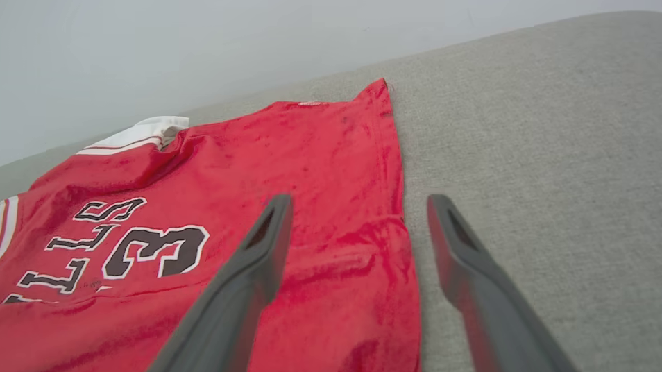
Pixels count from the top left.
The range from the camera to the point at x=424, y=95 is 29.9 cm.
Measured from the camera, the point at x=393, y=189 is 21.6 cm away.
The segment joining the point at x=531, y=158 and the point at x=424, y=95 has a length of 12.0 cm.
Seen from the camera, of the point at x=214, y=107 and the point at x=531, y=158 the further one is the point at x=214, y=107.
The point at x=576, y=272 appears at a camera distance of 15.4 cm.
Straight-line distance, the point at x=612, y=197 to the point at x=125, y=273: 30.9 cm.
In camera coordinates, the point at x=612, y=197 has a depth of 17.4 cm.
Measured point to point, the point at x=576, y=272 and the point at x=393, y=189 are 10.8 cm apart.
